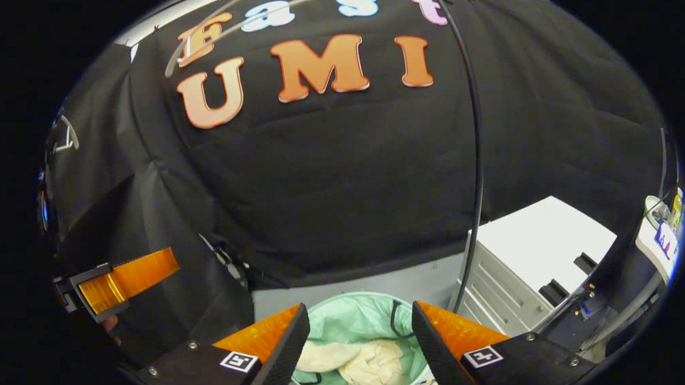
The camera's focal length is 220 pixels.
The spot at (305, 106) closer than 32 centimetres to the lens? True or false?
False

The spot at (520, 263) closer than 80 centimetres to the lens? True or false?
True

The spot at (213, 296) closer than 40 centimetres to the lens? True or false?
False

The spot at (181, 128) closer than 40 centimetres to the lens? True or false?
False

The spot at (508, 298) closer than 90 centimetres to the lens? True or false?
True

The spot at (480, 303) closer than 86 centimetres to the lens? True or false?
True

